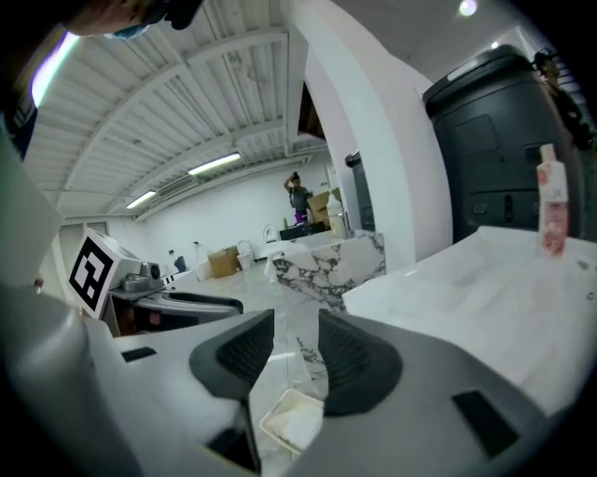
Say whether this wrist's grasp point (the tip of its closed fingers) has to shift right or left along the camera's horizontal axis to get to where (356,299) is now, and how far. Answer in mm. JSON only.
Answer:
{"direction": "right", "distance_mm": 95}

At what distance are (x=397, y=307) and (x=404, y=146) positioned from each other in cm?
45.8

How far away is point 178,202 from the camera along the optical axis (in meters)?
3.52

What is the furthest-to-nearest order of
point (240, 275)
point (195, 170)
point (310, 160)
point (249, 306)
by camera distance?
point (310, 160) → point (240, 275) → point (195, 170) → point (249, 306)

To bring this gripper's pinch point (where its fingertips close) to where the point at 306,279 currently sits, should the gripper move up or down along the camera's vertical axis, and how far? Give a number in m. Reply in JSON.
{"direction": "down", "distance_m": 0.092}

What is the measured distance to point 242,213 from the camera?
3.77m

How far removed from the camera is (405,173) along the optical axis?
33.4 centimetres

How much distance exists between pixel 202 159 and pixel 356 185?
3284mm

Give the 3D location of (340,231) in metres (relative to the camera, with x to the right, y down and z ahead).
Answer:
(0.244, -0.064, 0.795)

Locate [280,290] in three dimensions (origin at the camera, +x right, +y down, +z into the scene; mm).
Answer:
(-257, 697, 1993)

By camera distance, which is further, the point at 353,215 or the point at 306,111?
the point at 306,111

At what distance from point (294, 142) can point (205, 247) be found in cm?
371.7

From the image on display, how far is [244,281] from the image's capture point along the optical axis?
2.69m

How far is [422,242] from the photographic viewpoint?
1.217 feet

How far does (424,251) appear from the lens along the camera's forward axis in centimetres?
37.6

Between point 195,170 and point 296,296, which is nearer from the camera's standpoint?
point 296,296

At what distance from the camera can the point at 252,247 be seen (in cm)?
390.9

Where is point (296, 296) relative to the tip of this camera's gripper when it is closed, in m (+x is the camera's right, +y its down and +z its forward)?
(0.000, 0.165, 0.438)

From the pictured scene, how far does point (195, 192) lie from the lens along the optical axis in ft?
11.00

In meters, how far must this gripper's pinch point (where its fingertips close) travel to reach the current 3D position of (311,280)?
0.45

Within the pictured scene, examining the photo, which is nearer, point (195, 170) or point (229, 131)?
point (229, 131)

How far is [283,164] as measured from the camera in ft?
11.51

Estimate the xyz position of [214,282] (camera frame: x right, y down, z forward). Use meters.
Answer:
(-2.054, 0.987, 3.102)

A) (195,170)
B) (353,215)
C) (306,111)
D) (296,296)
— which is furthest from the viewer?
(195,170)

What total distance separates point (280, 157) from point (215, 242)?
9.971ft

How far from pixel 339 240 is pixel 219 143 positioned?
2.89 meters

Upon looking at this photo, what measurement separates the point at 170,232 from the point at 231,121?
3.83 meters
